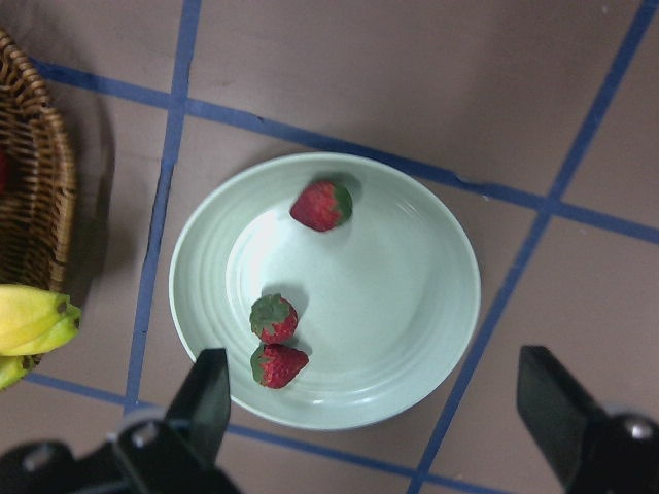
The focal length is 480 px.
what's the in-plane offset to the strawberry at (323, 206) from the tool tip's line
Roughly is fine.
23 millimeters left and 36 millimeters up should do it.
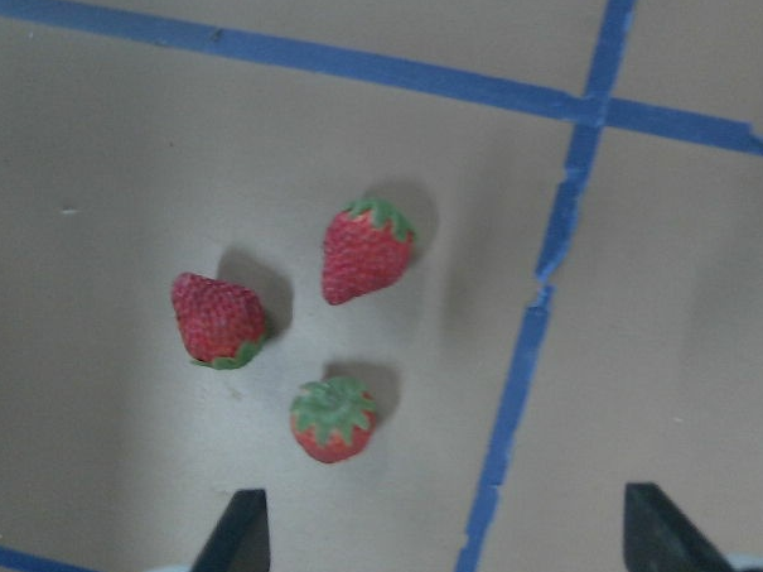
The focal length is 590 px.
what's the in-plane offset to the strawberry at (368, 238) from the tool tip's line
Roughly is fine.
22 millimeters left and 71 millimeters up should do it.
